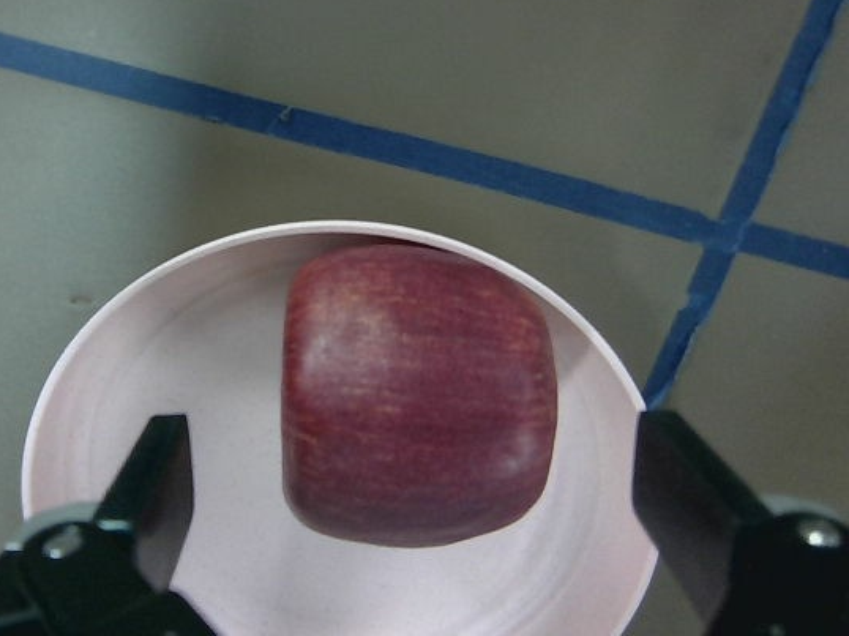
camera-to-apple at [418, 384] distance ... 0.159 m.
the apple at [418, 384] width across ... 0.062 m.
